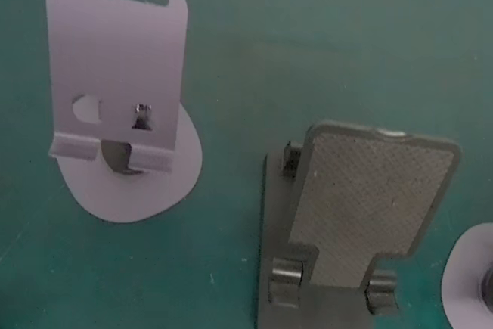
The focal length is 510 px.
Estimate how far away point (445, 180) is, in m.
0.222
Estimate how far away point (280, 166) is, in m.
0.321
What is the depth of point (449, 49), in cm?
37.7
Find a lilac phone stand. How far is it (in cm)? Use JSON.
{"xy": [150, 162], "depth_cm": 25.6}
